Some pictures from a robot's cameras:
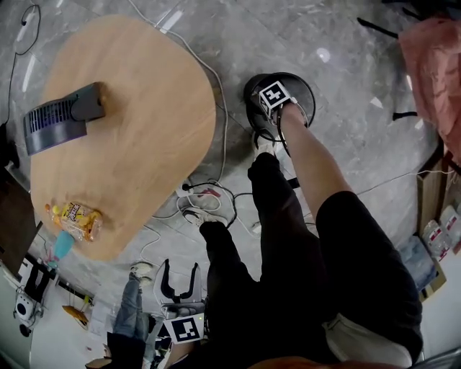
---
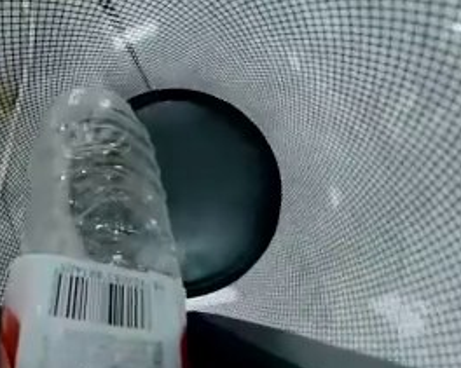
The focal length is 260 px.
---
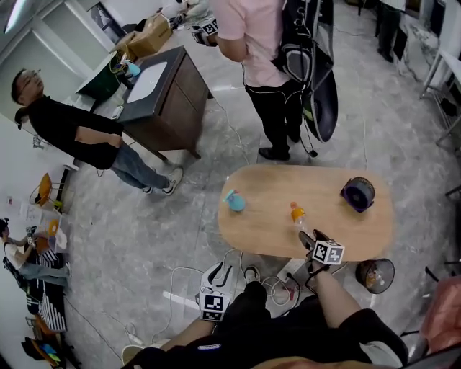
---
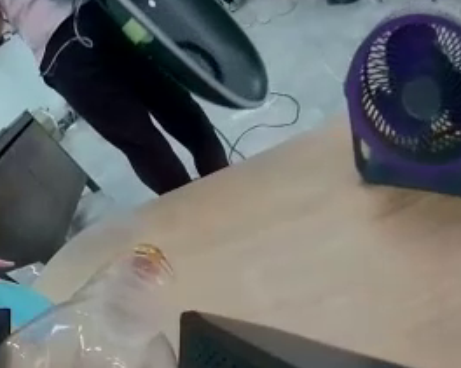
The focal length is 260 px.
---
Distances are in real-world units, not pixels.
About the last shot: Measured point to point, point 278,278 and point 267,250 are 4 centimetres apart.
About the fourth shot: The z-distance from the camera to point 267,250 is 35 centimetres.
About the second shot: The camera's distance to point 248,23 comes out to 25 centimetres.
